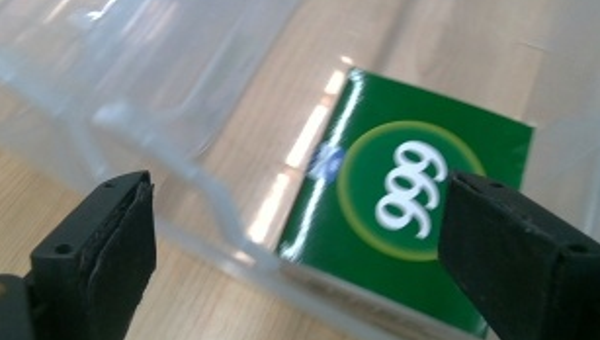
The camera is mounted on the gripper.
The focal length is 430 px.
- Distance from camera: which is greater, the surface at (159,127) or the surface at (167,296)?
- the surface at (159,127)
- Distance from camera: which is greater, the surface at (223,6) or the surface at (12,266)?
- the surface at (223,6)
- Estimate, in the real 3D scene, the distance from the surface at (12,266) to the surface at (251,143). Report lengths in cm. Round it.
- about 16cm
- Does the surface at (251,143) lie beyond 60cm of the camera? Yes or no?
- no
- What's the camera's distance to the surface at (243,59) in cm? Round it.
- about 29cm
